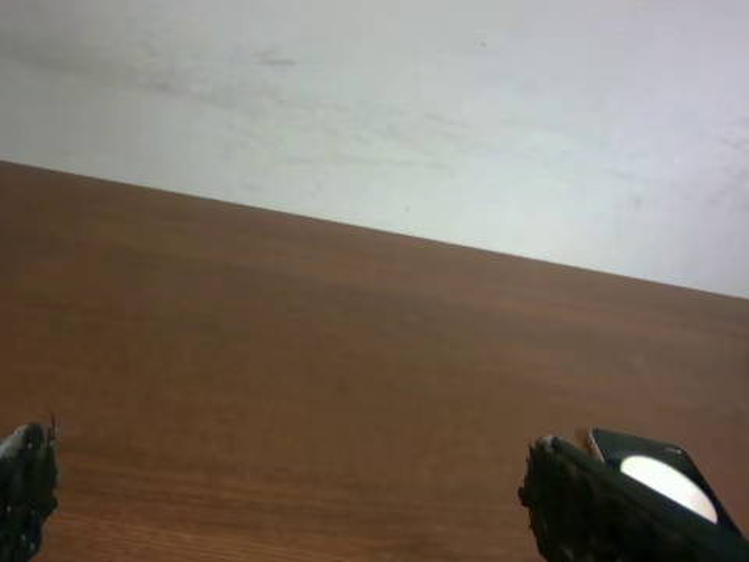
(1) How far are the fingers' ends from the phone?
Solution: Around 37.1 centimetres.
